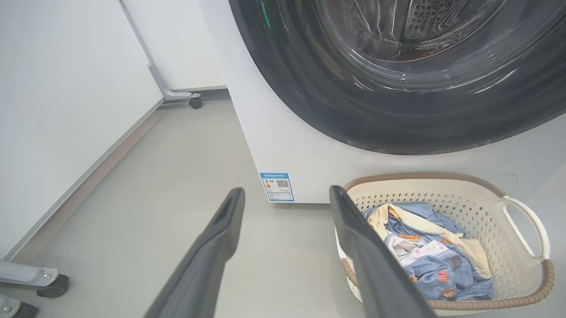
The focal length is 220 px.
Estimate depth: the basket at pixel 441,176. No need to be exact.
37 cm

Estimate depth: the door at pixel 354,119. No need to be exact.
31 cm

how far the surface at 315,71 from the door at pixel 354,119
No need to be exact.
9 cm

